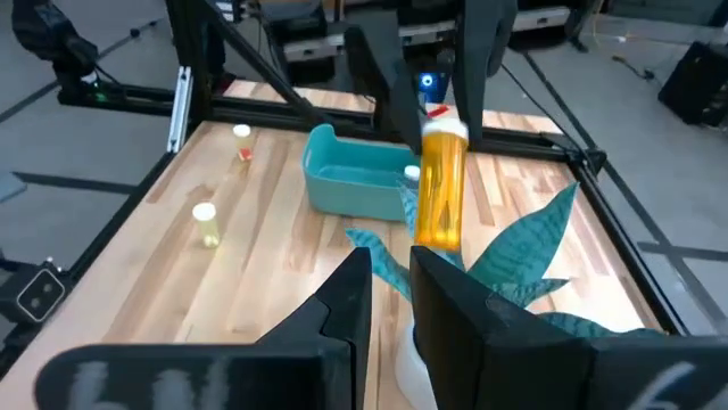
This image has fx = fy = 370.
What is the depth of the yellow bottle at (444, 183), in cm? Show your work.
Real size: about 2.0 cm
Endpoints: (420, 182), (463, 185)
Size in the image = sqrt((463 - 420)^2 + (185 - 182)^2) = 43 px
Distance = focal length * real size / size in the image = 370 * 2.0 / 43 = 17.2 cm
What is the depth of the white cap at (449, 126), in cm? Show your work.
Real size: about 2.1 cm
Endpoints: (424, 124), (467, 129)
Size in the image = sqrt((467 - 424)^2 + (129 - 124)^2) = 43 px
Distance = focal length * real size / size in the image = 370 * 2.1 / 43 = 18.1 cm
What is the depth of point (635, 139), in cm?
254.1
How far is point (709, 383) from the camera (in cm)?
3.7
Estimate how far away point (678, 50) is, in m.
3.937
